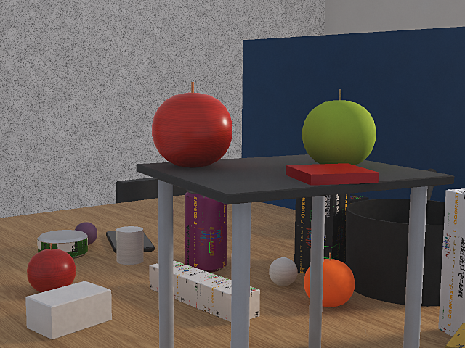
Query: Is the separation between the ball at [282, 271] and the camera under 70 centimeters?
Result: nope
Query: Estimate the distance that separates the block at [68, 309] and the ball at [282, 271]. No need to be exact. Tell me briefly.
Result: About 32 centimeters.
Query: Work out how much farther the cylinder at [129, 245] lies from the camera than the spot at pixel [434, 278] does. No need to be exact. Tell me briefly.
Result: Just about 19 centimeters.
